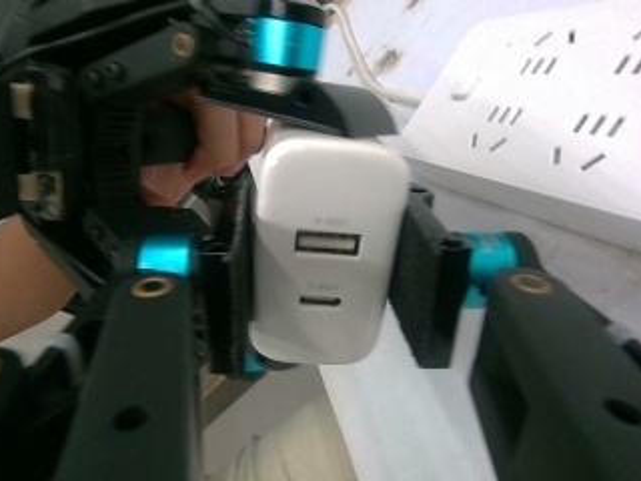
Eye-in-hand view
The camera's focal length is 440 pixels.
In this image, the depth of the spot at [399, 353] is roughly 219 millimetres.
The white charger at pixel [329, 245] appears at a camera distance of 94 millimetres.
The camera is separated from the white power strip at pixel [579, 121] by 171 millimetres.
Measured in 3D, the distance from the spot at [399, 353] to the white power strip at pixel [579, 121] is 125 millimetres.
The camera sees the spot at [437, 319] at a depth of 86 millimetres.
